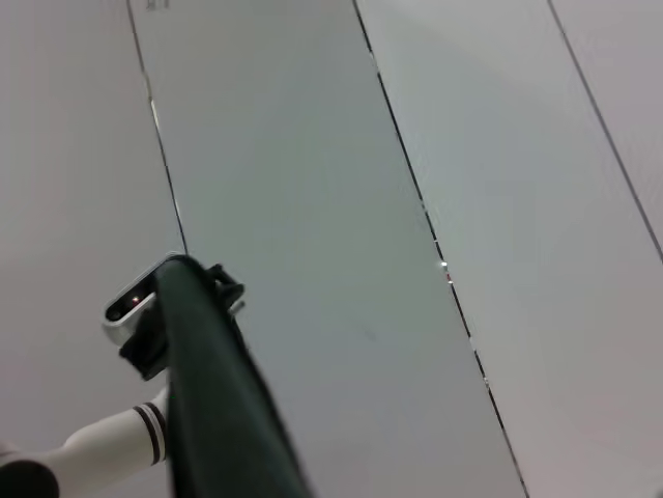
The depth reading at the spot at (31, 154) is 899mm.
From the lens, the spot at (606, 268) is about 727mm away.
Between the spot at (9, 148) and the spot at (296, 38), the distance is 482mm.
